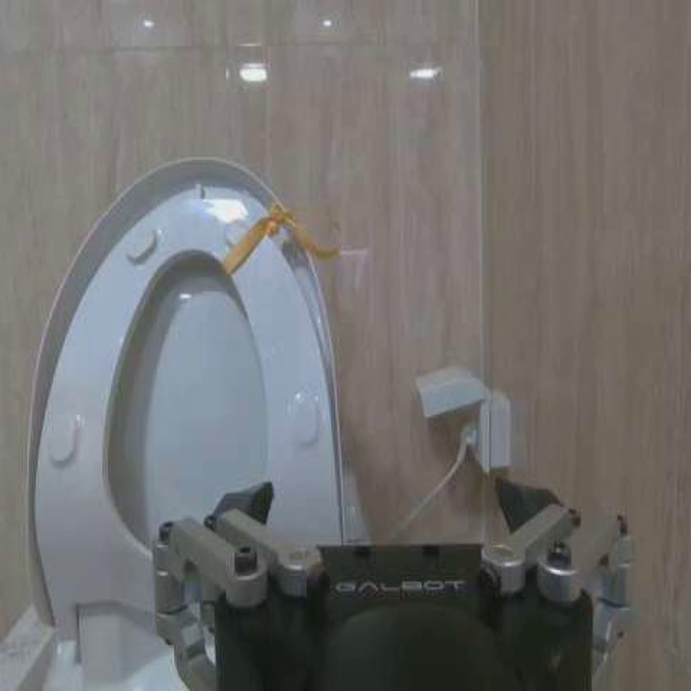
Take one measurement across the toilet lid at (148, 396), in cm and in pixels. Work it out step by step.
Actual size ≈ 36.4 cm
Edges: (33, 406), (332, 382)
Apparent size = √((332 − 33)² + (406 − 382)²) = 300 px
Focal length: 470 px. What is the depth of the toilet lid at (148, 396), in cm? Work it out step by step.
Depth = focal length × actual size / apparent size = 470 × 36.4 / 300 = 57.0 cm
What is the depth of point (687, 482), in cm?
40.5
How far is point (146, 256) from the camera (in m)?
0.603
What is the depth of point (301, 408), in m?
0.572
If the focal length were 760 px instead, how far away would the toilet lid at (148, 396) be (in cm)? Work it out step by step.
Depth = focal length × actual size / apparent size = 760 × 36.4 / 300 = 92.2 cm
